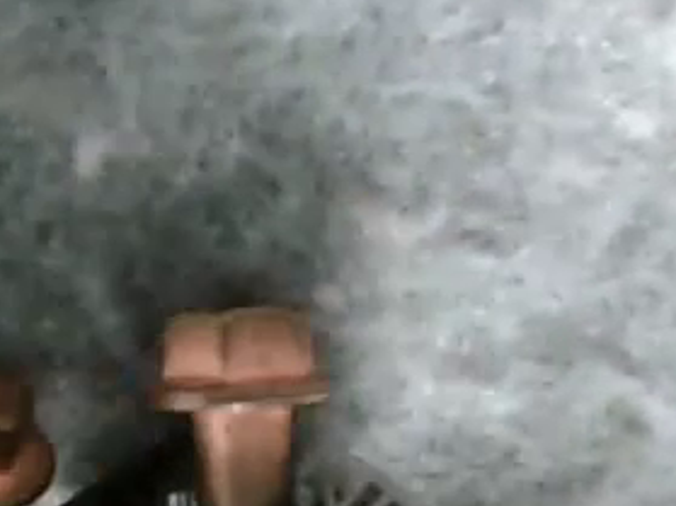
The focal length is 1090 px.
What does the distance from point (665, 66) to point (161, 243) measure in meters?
0.054

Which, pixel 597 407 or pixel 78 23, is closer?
pixel 78 23

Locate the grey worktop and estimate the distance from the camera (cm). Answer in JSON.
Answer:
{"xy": [640, 211], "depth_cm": 11.8}

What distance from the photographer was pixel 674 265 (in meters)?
0.120

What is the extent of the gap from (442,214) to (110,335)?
36mm

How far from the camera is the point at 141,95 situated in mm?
105

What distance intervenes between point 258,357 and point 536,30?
4.2 centimetres

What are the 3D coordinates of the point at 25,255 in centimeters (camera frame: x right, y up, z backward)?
(-3.1, 0.0, -10.7)

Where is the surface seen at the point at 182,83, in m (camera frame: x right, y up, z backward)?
(-0.015, 0.016, -0.105)

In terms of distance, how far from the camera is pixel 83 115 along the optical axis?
0.342ft

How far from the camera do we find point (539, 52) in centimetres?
11.2

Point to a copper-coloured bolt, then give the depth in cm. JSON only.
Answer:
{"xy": [245, 439], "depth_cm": 10.3}

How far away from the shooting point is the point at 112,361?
0.111 metres

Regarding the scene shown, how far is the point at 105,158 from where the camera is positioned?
10.6cm

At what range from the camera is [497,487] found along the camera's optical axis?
123 millimetres

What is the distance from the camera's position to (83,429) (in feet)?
0.369
